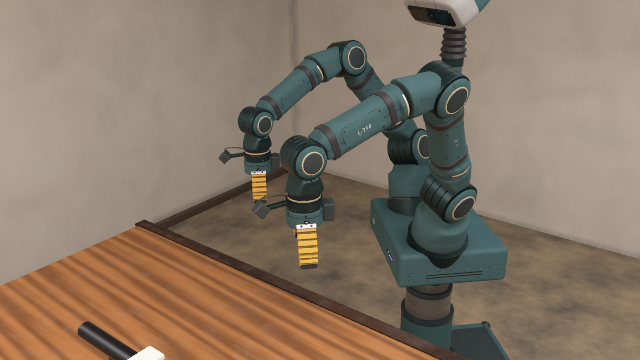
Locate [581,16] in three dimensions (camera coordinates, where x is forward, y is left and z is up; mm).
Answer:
(3186, -1435, 897)

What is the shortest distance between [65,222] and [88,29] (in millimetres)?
1082

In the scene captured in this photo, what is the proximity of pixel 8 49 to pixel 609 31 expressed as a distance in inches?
121.87

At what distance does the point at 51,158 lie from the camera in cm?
313.5

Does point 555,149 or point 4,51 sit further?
point 555,149

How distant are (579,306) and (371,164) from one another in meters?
1.870

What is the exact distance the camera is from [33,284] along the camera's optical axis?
5.605 feet

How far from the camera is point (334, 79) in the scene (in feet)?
14.304

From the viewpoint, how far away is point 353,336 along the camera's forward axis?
1.470 metres

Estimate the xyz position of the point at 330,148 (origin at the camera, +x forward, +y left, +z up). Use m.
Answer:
(1.048, -0.019, 0.057)

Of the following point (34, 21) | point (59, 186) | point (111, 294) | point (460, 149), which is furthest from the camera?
point (59, 186)

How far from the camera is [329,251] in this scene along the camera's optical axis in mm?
3517

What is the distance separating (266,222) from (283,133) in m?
1.007

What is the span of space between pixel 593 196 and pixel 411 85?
2779 millimetres

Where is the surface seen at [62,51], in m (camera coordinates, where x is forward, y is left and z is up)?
(3.048, 1.352, 0.675)

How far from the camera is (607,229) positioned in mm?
3460

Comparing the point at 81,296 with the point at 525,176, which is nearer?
the point at 81,296

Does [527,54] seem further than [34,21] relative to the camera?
Yes

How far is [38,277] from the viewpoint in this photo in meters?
1.744

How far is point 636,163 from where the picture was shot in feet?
10.654

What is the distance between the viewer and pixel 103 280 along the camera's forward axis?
172.5 cm

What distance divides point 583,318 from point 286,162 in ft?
7.865

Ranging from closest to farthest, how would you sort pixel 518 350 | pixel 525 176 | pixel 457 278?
1. pixel 457 278
2. pixel 518 350
3. pixel 525 176
